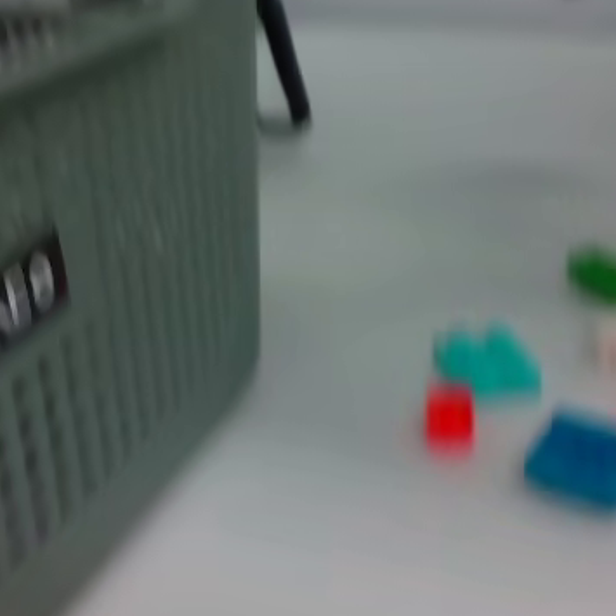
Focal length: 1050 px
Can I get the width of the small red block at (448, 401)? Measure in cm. About 1.6 cm
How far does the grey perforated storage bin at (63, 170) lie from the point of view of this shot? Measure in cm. About 27.0 cm
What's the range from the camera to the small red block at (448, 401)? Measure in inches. About 14.6 in
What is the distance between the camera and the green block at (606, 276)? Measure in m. About 0.453 m
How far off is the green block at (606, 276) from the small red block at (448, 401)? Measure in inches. About 4.9 in
